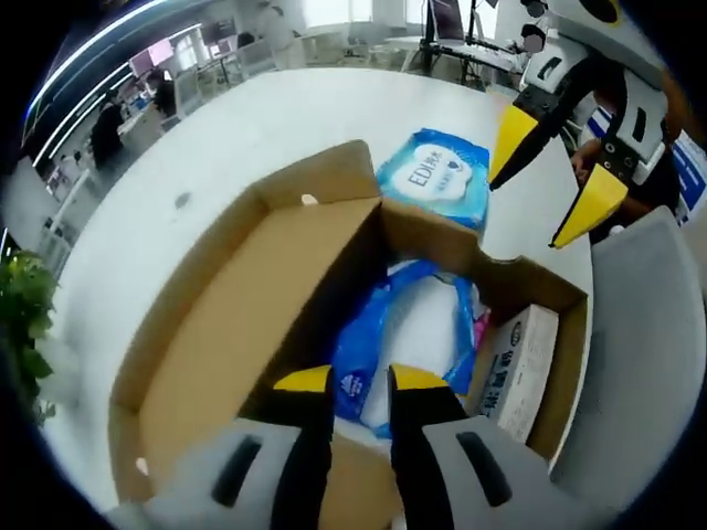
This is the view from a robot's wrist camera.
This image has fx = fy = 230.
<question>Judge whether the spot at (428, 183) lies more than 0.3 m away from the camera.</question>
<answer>no</answer>
